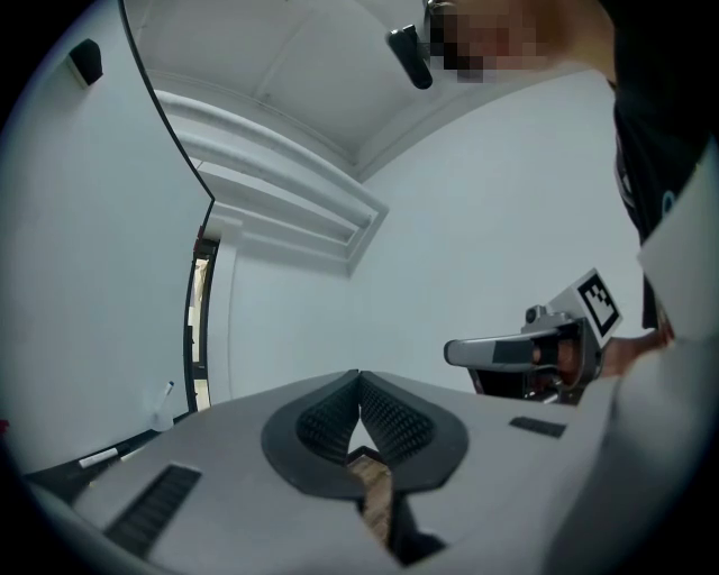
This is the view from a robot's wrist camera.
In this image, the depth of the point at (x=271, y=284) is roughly 104.4cm.
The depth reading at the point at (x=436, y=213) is 100.4cm.
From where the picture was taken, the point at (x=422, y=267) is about 102.3cm away.
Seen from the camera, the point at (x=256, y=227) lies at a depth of 105.5cm.
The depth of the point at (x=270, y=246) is 109.6cm.
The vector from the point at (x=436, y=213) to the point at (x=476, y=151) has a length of 55.3cm.
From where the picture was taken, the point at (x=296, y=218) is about 129.2cm away.
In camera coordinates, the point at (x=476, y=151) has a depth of 81.9cm.
